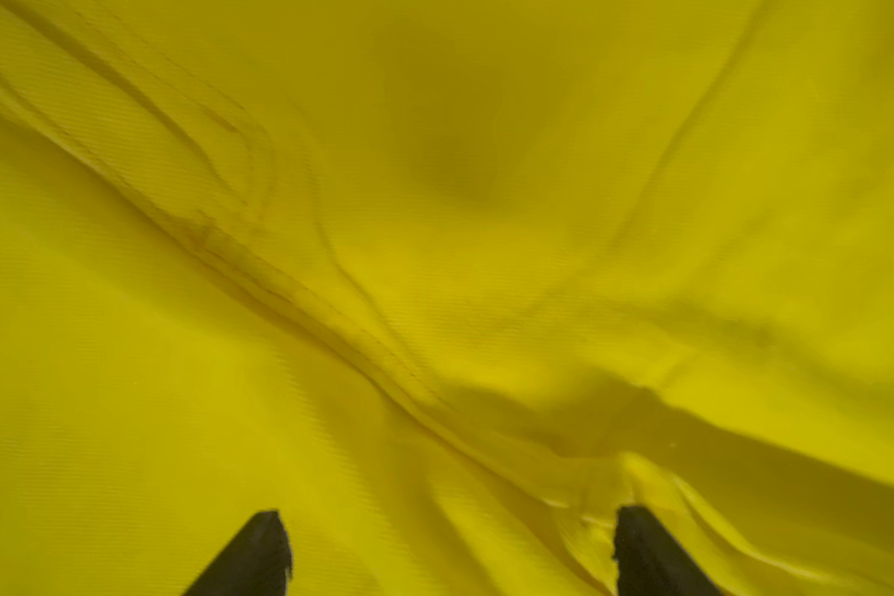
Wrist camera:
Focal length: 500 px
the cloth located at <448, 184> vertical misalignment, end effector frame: 4 centimetres up
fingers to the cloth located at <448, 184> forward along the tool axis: 8 centimetres
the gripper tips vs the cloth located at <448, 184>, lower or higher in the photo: lower
